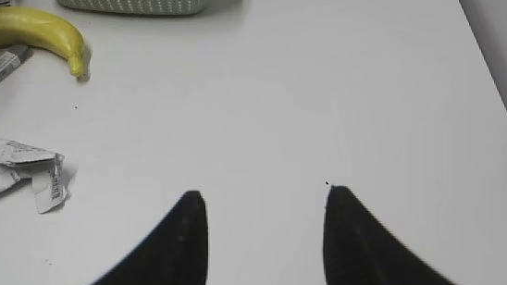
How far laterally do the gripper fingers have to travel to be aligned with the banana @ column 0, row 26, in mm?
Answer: The side-to-side move that centers the gripper on the banana @ column 0, row 26 is 256 millimetres left.
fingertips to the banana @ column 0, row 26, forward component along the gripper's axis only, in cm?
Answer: Measured along the approach axis, the fingertips are short of the banana @ column 0, row 26 by 35.8 centimetres.
